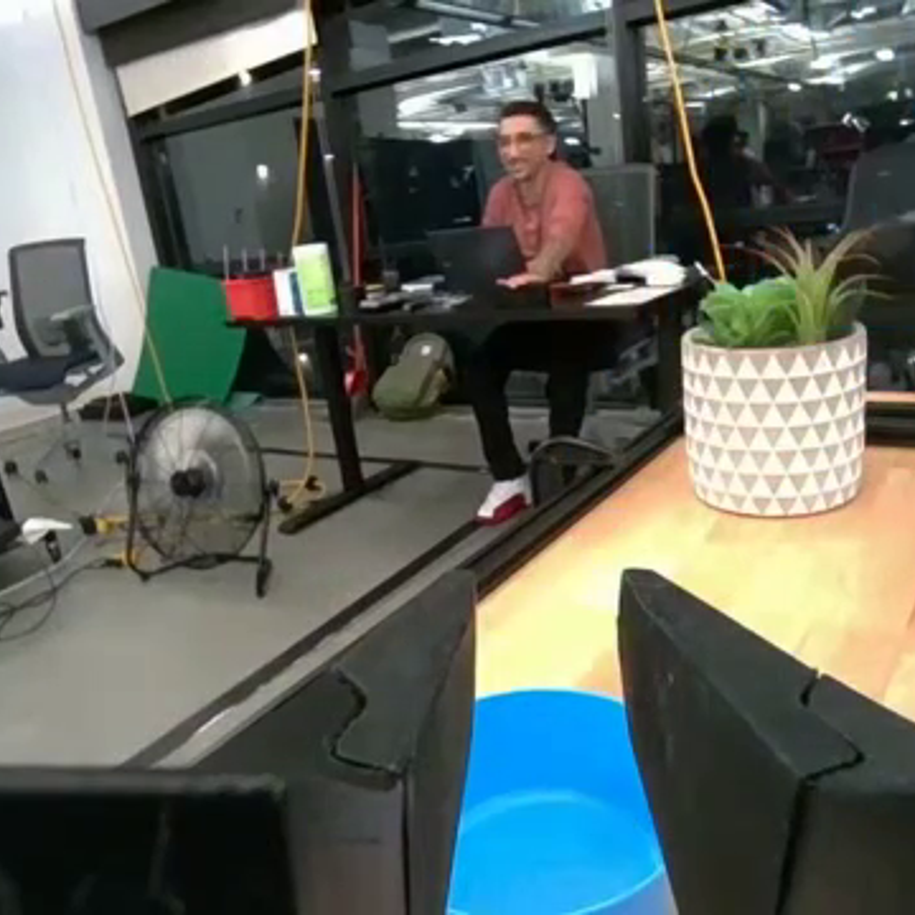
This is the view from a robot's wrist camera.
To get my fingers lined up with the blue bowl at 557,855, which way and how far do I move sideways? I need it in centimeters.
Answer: Measured left/right from the fingertips, the blue bowl at 557,855 sits 2.2 centimetres to the right.
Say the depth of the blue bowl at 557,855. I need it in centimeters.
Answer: The range from the camera to the blue bowl at 557,855 is 32.8 centimetres.
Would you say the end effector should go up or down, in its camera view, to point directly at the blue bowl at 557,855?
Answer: To aim directly at the blue bowl at 557,855, the end effector must shift, in its own camera frame, down.
